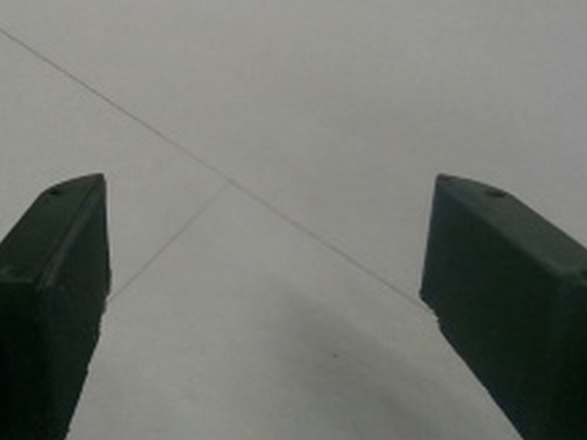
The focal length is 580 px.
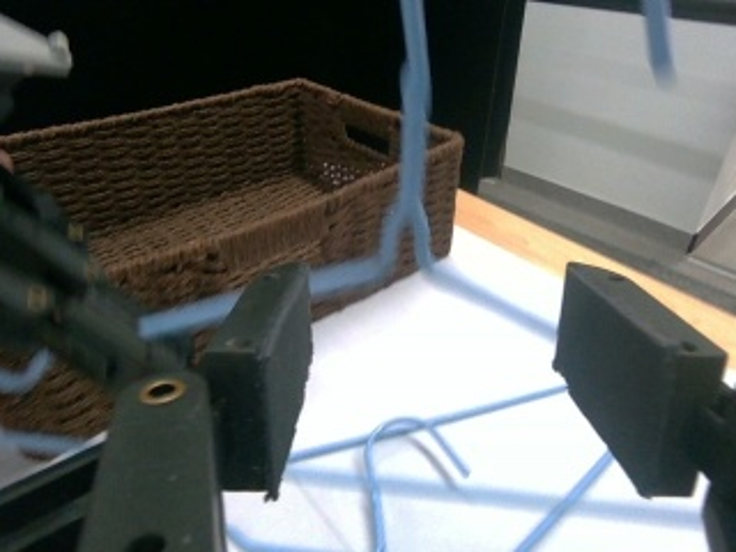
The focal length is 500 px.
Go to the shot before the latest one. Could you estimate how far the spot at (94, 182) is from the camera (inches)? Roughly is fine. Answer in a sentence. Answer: The distance from the camera to the spot at (94, 182) is 4 in.
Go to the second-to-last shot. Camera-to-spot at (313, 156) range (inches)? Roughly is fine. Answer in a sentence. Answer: The distance between the camera and the spot at (313, 156) comes out to 7 in.
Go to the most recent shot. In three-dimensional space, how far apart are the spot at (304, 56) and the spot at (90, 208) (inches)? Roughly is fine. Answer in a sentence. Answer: The actual distance between the spot at (304, 56) and the spot at (90, 208) is close to 21 in.
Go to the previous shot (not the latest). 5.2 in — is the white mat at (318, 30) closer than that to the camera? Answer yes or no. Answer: no
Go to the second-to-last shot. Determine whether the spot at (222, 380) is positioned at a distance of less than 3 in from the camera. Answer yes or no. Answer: no
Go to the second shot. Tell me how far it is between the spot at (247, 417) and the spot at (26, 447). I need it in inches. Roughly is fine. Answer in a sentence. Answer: The direct distance between the spot at (247, 417) and the spot at (26, 447) works out to 12 in.
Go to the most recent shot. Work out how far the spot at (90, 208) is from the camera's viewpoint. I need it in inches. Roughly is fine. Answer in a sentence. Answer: The z-distance from the camera to the spot at (90, 208) is 20 in.
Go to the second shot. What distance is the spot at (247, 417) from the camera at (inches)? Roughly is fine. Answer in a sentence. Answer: Measured from the camera, the spot at (247, 417) is 3 in away.
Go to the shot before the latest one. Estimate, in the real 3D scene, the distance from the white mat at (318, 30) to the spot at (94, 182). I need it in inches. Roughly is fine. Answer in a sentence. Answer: The direct distance between the white mat at (318, 30) and the spot at (94, 182) works out to 5 in.
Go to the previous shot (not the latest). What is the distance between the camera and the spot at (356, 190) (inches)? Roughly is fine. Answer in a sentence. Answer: The camera is separated from the spot at (356, 190) by 6 in.
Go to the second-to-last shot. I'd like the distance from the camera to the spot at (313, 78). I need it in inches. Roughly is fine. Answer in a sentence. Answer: The distance between the lens and the spot at (313, 78) is 7 in.
